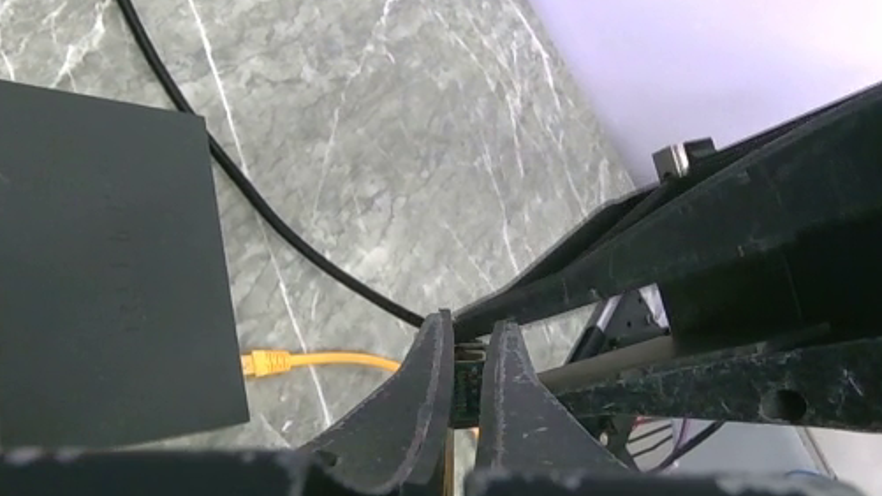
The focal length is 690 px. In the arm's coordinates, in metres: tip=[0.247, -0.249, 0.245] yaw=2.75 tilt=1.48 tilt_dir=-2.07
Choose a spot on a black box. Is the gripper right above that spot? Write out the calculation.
Black box: pixel (101, 305)
Going straight down, the gripper lands at: (82, 488)
Error right in the picture: about -0.023 m (measured parallel to the ground, though from here the point appears right of the landing spot)
Error up in the picture: about 0.066 m
Picture right, in the arm's axes = (cos(yaw), sin(yaw)) = (cos(2.75), sin(2.75)) = (-0.924, 0.382)
Picture up, in the arm's axes = (-sin(yaw), cos(yaw)) = (-0.382, -0.924)
Move = error right * picture right + error up * picture up = -0.023 * (-0.924, 0.382) + 0.066 * (-0.382, -0.924) = (-0.004, -0.070) m
New position = tip + move = (0.247, -0.249) + (-0.004, -0.070) = (0.243, -0.319) m
Length of the move = sqrt((-0.004)^2 + (-0.070)^2) = 0.070 m
Lined up (within 0.02 m)? 0.070 >= 0.02, so no
